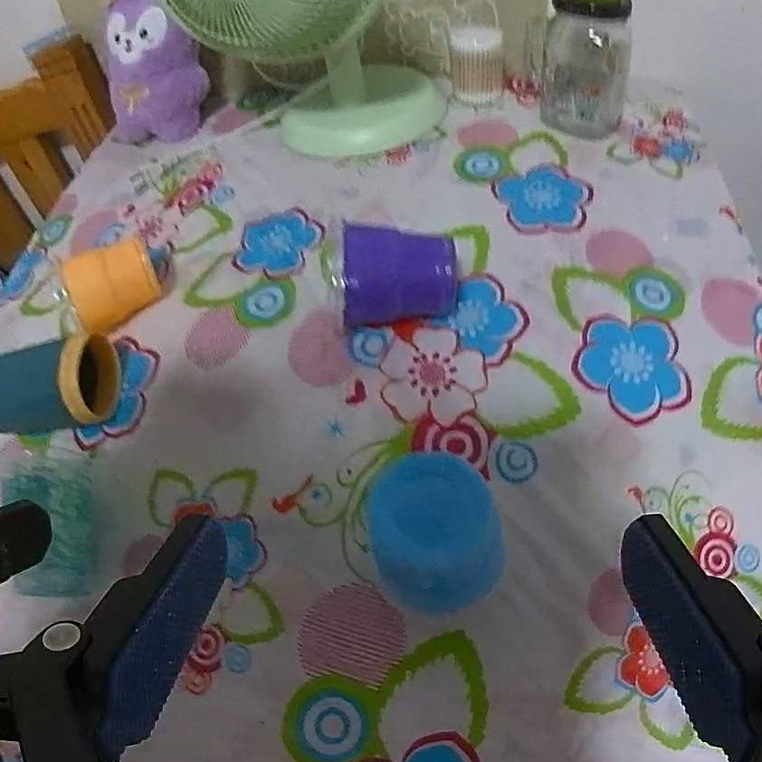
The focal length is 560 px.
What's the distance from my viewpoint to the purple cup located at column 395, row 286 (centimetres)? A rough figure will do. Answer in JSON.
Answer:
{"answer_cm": 34}
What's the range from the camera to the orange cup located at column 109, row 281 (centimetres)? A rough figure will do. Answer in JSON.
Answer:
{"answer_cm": 37}
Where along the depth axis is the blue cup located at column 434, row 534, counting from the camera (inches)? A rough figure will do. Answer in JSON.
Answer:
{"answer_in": 9}
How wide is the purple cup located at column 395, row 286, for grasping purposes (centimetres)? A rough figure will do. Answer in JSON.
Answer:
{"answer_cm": 7}
